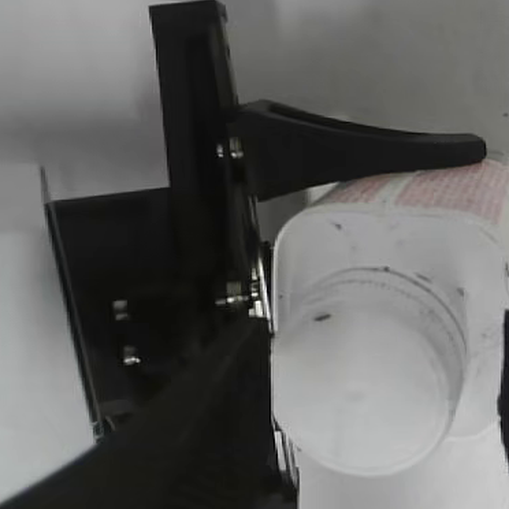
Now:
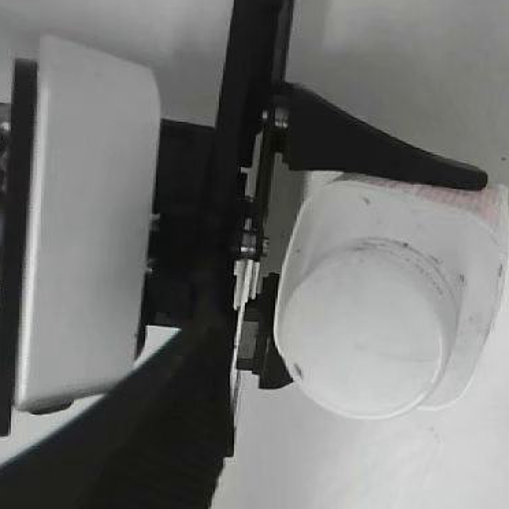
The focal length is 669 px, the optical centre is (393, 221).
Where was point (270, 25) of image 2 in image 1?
[200, 54]
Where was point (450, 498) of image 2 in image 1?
out of view
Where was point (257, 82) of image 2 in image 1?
[204, 120]
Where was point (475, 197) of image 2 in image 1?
[473, 178]
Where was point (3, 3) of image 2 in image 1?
out of view
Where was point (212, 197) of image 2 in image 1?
[184, 261]
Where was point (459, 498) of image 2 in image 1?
out of view
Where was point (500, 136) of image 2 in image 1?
[495, 92]
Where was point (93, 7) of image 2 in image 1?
[48, 82]
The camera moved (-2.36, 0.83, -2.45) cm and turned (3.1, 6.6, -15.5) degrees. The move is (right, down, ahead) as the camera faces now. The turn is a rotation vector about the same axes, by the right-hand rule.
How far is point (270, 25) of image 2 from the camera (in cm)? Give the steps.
In image 1: (200, 54)
Lens distortion: small
Without the rotation = (200, 54) rotated by (-3.1, -6.6, 15.5) degrees = (167, 29)
Shift in x = 167 - 270 = -103 px
Pixels from centre = 167 - 393 = -226 px
Depth = (focal length * move right - pixels from centre * move ahead) / shift = (669 * (-2.36) - (-226) * (-2.45)) / (-103) = (-1578.84 - 553.7) / (-103) = -2132.54 / (-103) = 20.7 cm
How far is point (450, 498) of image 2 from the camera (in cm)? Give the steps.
In image 1: out of view, so can't triangulate
Depth: about 29.0 cm
